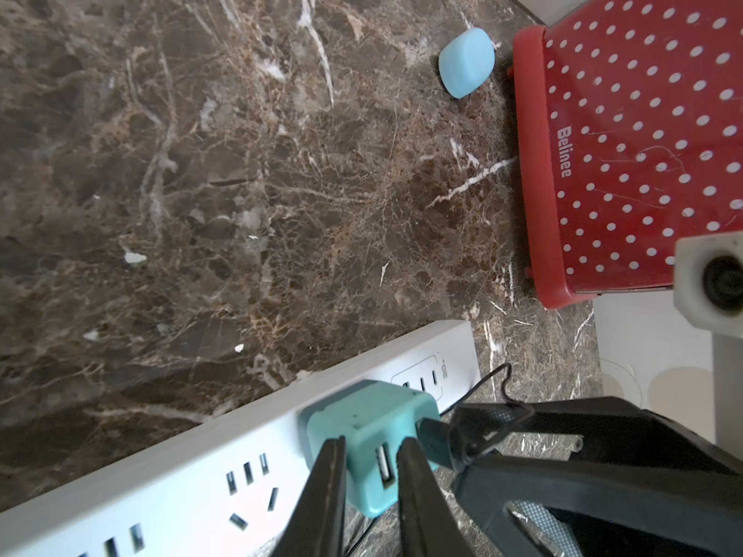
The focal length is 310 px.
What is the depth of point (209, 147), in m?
0.15
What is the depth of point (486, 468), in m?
0.10
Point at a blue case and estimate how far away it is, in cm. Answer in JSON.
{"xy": [466, 63], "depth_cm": 25.1}
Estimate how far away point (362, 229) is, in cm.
20.4
